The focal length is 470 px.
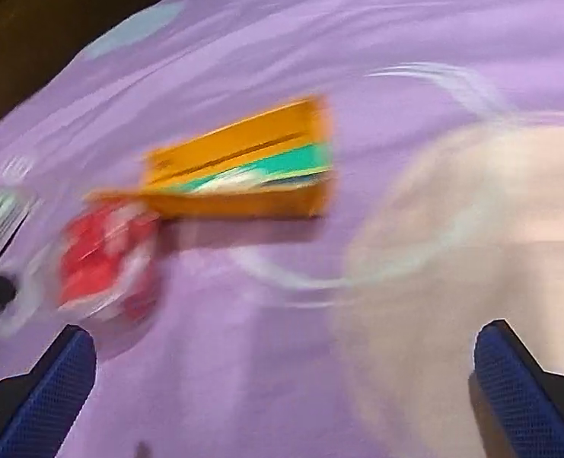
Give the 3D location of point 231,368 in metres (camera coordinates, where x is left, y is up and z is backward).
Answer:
(0.017, -0.048, -0.154)

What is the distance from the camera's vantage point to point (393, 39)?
28.2 cm

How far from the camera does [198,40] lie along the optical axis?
418 millimetres

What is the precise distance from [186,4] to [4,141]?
0.303 meters

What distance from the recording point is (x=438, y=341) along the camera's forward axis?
0.133m

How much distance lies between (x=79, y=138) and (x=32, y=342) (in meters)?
0.194

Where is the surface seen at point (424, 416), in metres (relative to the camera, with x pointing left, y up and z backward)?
(-0.039, -0.053, -0.119)

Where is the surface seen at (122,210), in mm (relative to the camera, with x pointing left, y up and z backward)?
(67, 7, -189)

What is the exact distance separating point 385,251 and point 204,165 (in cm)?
10.2

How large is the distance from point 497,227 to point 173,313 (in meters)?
0.127

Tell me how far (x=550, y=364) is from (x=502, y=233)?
2.10 inches

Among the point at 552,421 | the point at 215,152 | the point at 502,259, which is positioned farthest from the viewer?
the point at 215,152

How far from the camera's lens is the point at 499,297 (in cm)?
13.5

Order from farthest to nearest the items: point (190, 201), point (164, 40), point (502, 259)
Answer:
point (164, 40) > point (190, 201) > point (502, 259)

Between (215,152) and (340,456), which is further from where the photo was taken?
(215,152)

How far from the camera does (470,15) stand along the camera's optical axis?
10.86 inches

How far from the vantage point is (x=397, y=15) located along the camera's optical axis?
30.9 centimetres

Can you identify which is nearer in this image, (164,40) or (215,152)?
(215,152)

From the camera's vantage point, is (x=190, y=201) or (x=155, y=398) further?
(x=190, y=201)

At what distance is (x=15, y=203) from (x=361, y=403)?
0.288 m

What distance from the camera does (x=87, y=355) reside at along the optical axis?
106 mm

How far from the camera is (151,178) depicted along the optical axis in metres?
0.237

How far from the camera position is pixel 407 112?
0.712ft
